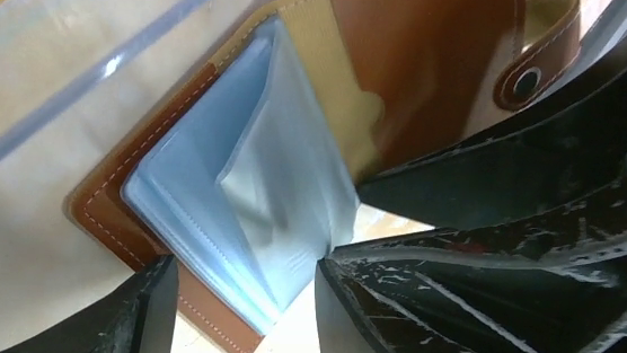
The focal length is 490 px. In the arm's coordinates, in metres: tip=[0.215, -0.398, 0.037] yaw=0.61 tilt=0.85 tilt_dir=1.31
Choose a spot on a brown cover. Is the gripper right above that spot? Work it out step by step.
Brown cover: at (429, 5)
Where the gripper would land: (218, 258)
Error right in the image ≈ 0.066 m
Error up in the image ≈ 0.077 m
Image right, in the arm's axes = (cos(yaw), sin(yaw)) = (cos(0.61), sin(0.61)) = (0.820, 0.573)
Image up, in the arm's axes = (-sin(yaw), cos(yaw)) = (-0.573, 0.820)
Move = error right × image right + error up × image up = 0.066 × (0.820, 0.573) + 0.077 × (-0.573, 0.820) = (0.010, 0.101) m
New position = tip + move = (0.215, -0.398) + (0.010, 0.101) = (0.225, -0.297) m
Length of the move = √(0.010² + 0.101²) = 0.101 m
Lined up (within 0.02 m)? 0.101 ≥ 0.02, so no
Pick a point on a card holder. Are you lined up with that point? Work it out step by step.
Card holder: at (239, 188)
Where the gripper would land: (218, 258)
Error right in the image ≈ 0.007 m
Error up in the image ≈ 0.022 m
Image right, in the arm's axes = (cos(yaw), sin(yaw)) = (cos(0.61), sin(0.61)) = (0.820, 0.573)
Image up, in the arm's axes = (-sin(yaw), cos(yaw)) = (-0.573, 0.820)
Move = error right × image right + error up × image up = 0.007 × (0.820, 0.573) + 0.022 × (-0.573, 0.820) = (-0.007, 0.022) m
New position = tip + move = (0.215, -0.398) + (-0.007, 0.022) = (0.208, -0.376) m
Length of the move = √((-0.007)² + 0.022²) = 0.023 m
Lined up (within 0.02 m)? 0.023 ≥ 0.02, so no
